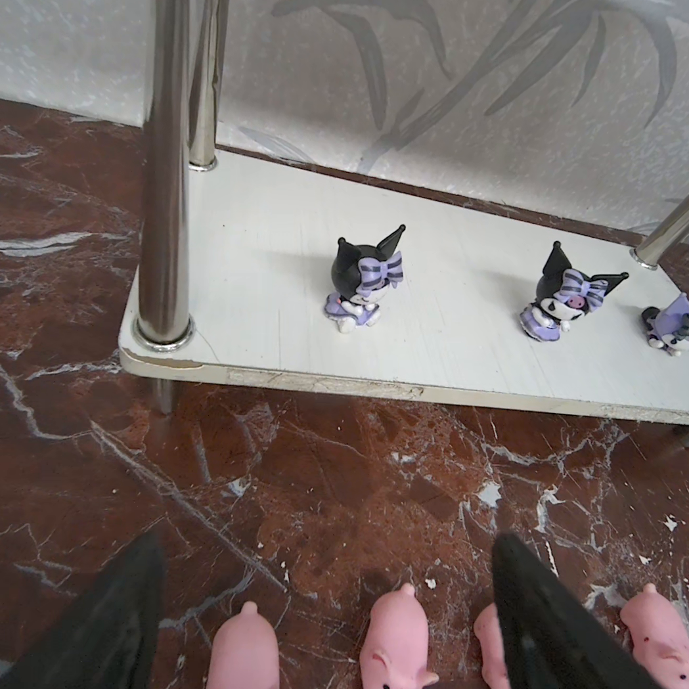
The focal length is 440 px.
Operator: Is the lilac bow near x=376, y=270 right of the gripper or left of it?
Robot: right
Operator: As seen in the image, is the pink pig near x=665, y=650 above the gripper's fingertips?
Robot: no
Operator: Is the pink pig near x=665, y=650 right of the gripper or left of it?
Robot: right
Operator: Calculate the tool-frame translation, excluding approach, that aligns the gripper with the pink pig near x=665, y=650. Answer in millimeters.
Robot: 190 mm right, then 187 mm down
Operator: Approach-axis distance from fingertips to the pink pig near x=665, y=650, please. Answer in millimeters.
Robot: about 79 mm
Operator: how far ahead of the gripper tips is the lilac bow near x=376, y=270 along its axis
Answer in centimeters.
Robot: about 16.2 cm
